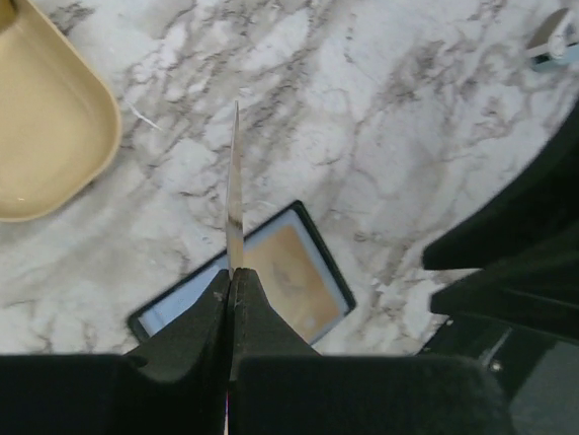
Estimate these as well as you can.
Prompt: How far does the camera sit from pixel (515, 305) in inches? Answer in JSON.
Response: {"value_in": 9.2}

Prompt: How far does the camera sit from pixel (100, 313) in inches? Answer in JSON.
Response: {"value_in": 11.0}

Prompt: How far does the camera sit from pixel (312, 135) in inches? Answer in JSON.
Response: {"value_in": 14.0}

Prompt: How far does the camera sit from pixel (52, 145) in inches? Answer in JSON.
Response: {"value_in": 10.5}

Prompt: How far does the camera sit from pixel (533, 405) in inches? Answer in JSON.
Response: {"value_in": 18.9}

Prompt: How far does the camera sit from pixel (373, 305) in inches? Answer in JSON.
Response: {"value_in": 15.1}

